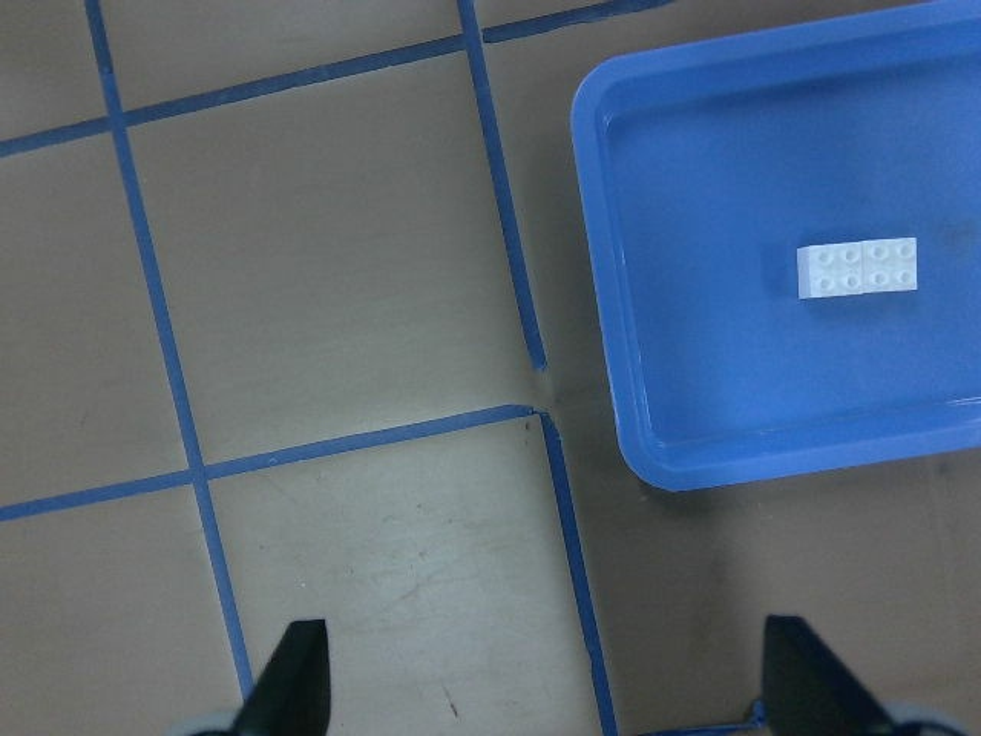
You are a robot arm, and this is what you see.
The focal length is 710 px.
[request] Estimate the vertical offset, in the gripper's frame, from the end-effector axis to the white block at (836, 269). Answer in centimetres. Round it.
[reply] 9 centimetres up.
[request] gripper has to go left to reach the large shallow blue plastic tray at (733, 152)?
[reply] Nope.
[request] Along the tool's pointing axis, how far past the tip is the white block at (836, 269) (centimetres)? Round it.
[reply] 28 centimetres.
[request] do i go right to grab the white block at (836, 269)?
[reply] Yep.
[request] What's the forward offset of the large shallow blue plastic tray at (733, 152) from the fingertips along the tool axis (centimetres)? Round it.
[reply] 31 centimetres.
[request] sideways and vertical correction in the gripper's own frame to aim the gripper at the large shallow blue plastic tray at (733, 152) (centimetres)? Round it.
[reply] 14 centimetres to the right, 16 centimetres up.
